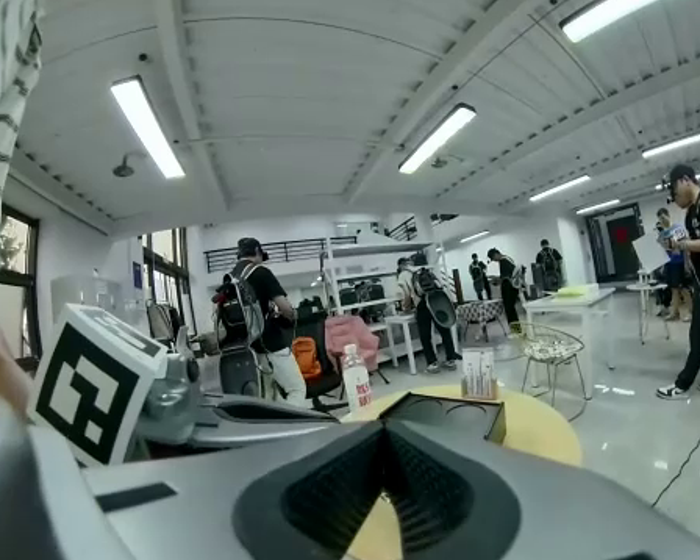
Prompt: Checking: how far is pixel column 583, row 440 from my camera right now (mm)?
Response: 792 millimetres

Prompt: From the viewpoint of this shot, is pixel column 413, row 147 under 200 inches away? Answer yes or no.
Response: Yes

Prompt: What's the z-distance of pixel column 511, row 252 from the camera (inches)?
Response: 164.2 inches

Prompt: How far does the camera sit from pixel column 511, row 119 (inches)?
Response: 84.2 inches

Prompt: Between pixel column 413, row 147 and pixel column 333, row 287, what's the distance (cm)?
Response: 201.0 centimetres

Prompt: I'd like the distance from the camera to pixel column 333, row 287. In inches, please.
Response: 125.8 inches

